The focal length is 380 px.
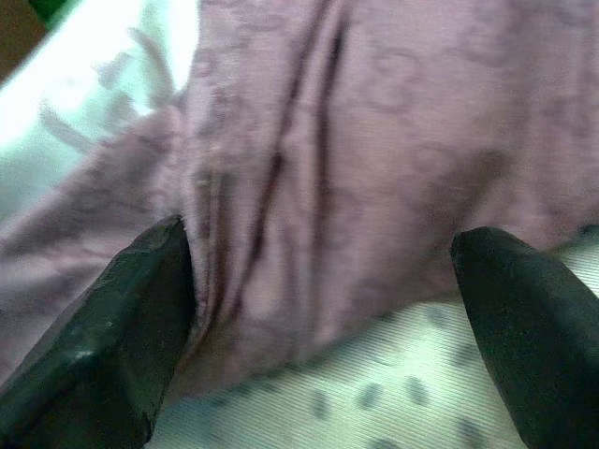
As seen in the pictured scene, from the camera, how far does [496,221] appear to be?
0.10 m

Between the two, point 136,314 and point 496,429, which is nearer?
point 136,314

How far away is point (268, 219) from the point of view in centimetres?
9.0

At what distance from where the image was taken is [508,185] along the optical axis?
9.6 centimetres

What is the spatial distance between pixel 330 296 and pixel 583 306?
4.8cm

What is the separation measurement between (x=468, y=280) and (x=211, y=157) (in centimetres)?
6.7

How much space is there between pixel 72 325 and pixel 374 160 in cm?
6.8

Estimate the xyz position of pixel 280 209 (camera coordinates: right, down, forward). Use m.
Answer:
(-0.004, -0.003, 0.090)

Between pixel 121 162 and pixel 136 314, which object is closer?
pixel 136 314

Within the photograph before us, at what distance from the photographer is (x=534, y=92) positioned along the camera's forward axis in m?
0.10

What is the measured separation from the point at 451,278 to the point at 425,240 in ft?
0.07

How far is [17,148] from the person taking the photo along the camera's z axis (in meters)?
0.10

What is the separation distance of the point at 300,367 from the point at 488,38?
3.82 inches

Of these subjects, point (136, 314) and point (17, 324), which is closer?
point (136, 314)

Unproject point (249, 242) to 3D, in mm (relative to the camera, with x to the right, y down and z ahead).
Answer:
(-11, 5, 88)

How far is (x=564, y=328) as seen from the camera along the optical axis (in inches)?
2.40

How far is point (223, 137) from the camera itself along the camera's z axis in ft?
0.29

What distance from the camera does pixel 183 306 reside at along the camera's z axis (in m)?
0.08

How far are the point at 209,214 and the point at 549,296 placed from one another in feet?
0.22

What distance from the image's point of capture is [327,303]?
91 mm

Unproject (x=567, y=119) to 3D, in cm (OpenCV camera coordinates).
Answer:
(7.1, -2.7, 10.1)
